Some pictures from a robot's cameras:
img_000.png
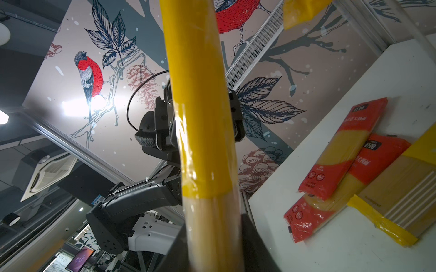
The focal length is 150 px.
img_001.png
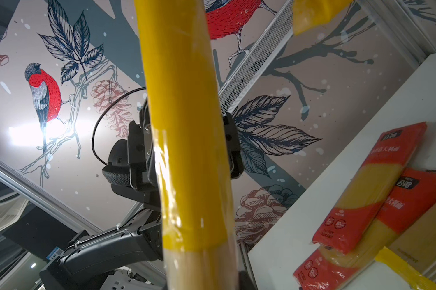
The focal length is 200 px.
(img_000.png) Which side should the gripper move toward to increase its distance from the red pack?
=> left
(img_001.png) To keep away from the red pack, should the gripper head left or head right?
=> left
